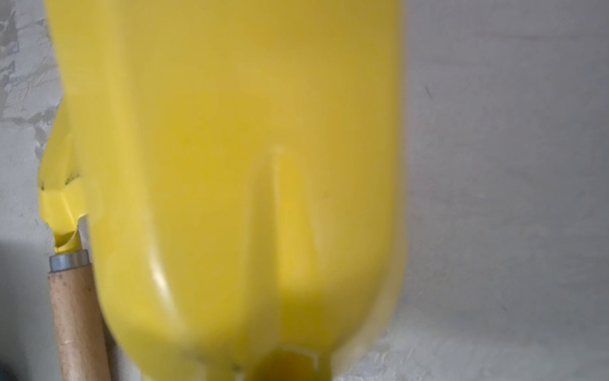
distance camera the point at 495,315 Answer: ~12.6 centimeters
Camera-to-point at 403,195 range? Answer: ~13.8 centimeters
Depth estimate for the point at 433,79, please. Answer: ~14.3 centimeters
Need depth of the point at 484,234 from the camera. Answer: ~13.1 centimeters
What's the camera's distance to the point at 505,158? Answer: ~13.4 centimeters
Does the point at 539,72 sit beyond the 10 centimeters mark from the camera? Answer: Yes
